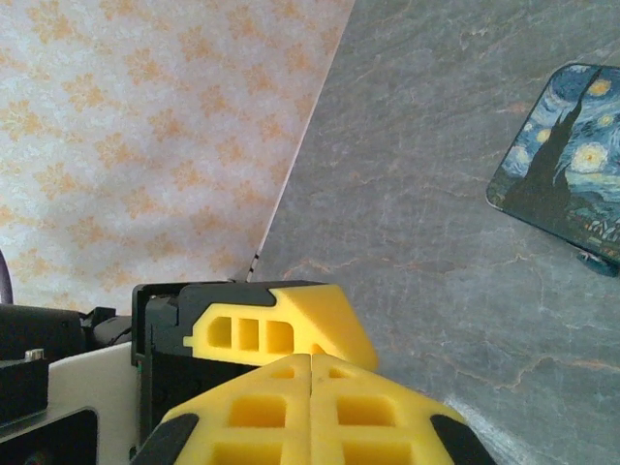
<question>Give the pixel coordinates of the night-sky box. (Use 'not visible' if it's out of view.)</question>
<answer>column 566, row 184</answer>
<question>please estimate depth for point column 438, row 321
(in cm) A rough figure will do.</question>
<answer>Point column 438, row 321 lies at roughly 42 centimeters from the camera.</answer>
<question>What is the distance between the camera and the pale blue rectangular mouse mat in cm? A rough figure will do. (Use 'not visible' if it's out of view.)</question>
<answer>not visible</answer>
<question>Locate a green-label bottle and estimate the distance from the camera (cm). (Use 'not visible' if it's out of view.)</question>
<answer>not visible</answer>
